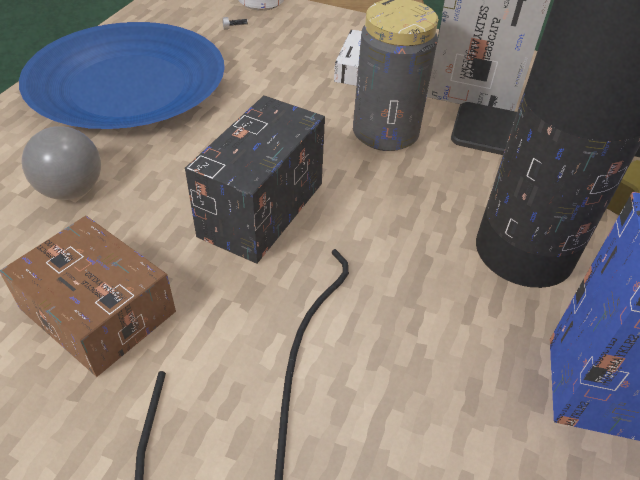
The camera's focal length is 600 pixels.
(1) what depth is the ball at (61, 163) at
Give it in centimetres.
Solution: 51.5
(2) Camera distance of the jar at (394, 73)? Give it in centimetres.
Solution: 55.5
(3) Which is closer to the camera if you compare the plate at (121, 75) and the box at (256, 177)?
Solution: box
